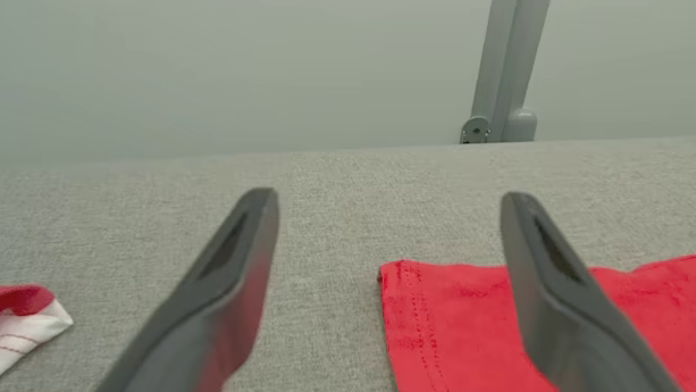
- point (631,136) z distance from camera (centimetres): 74.4
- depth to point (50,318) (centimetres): 21.0
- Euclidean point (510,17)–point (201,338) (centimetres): 62.2
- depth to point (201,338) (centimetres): 7.4
